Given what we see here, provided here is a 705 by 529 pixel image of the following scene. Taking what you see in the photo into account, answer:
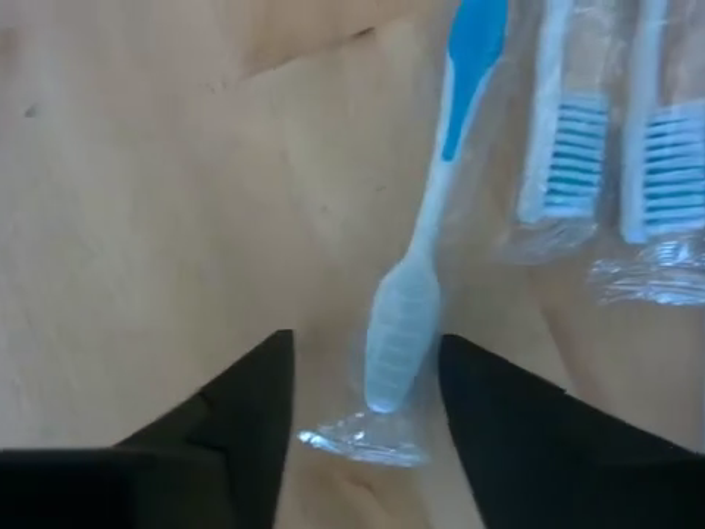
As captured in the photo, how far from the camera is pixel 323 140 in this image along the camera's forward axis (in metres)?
0.129

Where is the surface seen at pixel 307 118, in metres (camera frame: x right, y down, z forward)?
(-0.012, -0.040, 0.129)

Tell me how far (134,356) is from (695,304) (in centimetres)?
14.6

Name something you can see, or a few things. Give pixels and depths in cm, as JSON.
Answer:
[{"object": "blue-and-white wrapped toothbrush", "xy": [409, 318], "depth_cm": 11.9}]

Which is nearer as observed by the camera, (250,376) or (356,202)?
(250,376)

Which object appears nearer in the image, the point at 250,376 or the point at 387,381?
the point at 250,376

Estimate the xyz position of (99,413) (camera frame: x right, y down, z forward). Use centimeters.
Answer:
(-6.7, 3.9, 12.1)

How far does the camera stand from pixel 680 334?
0.129 m

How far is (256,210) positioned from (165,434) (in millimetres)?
75

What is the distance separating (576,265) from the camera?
126 millimetres

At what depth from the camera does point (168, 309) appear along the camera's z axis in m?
0.123

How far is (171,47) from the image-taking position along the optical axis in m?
0.129

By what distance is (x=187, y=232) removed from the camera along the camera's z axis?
0.125 meters

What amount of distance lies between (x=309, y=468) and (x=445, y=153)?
0.088 m

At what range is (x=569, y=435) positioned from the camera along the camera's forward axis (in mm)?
63

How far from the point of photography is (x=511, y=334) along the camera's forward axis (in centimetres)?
12.9

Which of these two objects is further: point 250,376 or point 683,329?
point 683,329

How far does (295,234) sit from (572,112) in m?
0.075
